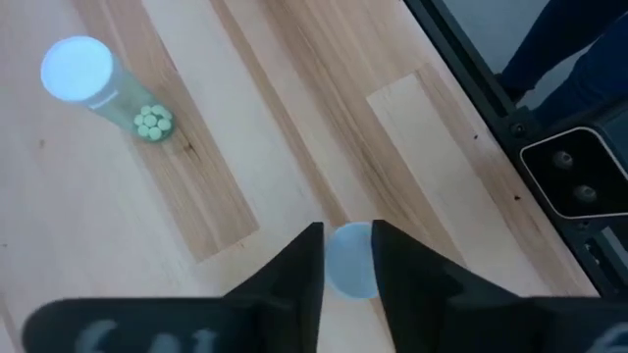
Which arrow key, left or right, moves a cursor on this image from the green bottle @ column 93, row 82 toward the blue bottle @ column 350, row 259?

right

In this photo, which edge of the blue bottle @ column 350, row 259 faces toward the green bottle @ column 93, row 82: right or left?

left

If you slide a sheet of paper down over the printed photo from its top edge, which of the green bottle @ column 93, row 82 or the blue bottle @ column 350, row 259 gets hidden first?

the green bottle

